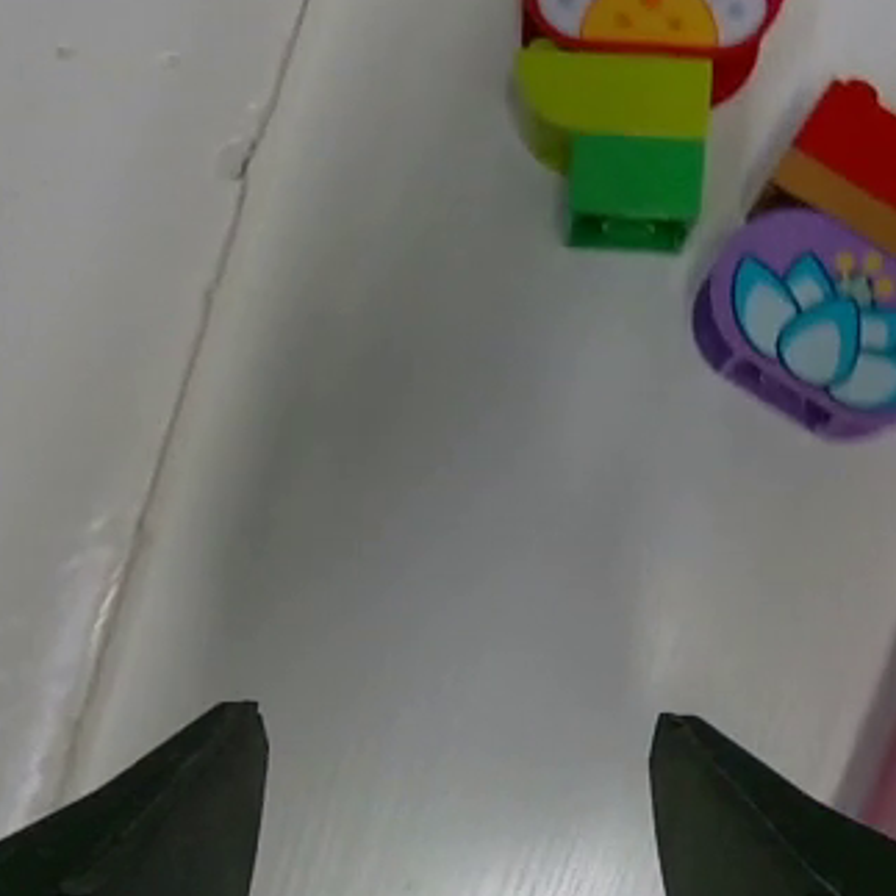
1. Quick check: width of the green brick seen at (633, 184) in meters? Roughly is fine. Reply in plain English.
0.03 m
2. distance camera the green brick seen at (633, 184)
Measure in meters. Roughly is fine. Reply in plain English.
I'd say 0.26 m.
